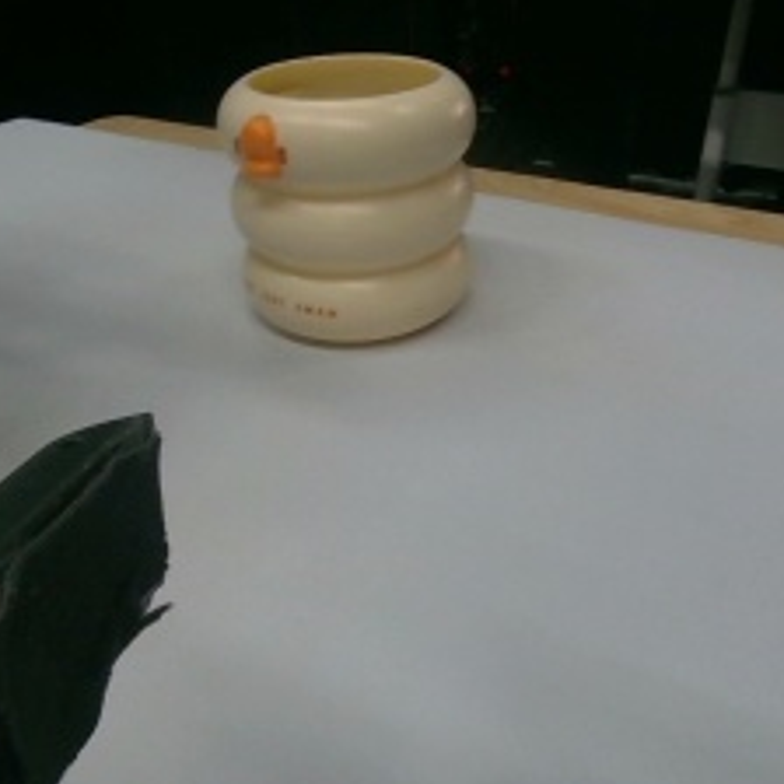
What distance separates the cream ribbed holder near (348, 127) from the camera? In centimeters, please. 26.7 cm
Jaw opening for the cream ribbed holder near (348, 127)? In centimeters, please. 9.5 cm
